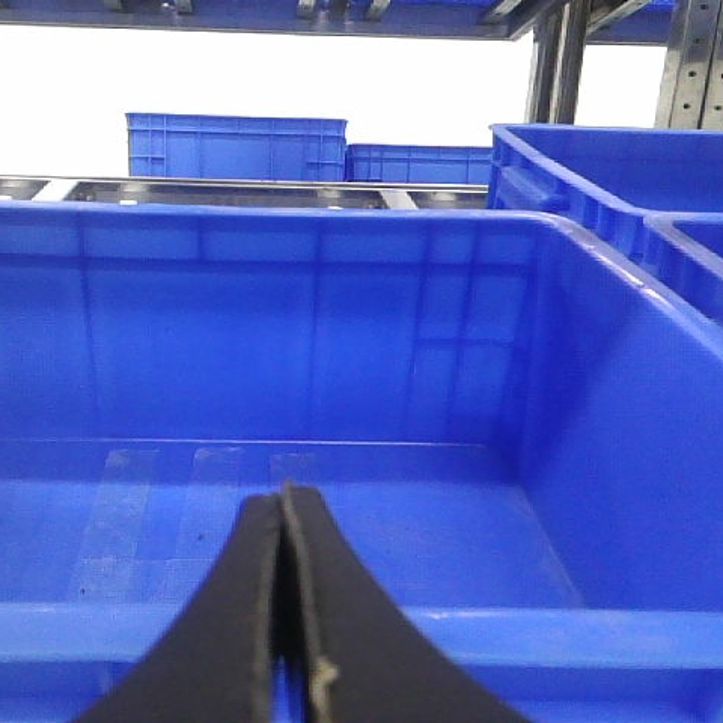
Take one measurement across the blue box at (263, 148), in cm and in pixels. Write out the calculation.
Physical size ≈ 32.7 cm
Edges: (130, 144), (344, 151)
Size in the image = sqrt((344 - 130)^2 + (151 - 144)^2) = 214 px
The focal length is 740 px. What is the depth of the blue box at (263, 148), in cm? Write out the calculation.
Depth = focal length * physical size / size in the image = 740 * 32.7 / 214 = 113.1 cm
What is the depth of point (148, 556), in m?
0.373
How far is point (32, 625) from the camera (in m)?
0.153
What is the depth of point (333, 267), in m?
0.416
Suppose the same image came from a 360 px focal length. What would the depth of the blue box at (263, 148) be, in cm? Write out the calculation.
Depth = focal length * physical size / size in the image = 360 * 32.7 / 214 = 55.0 cm
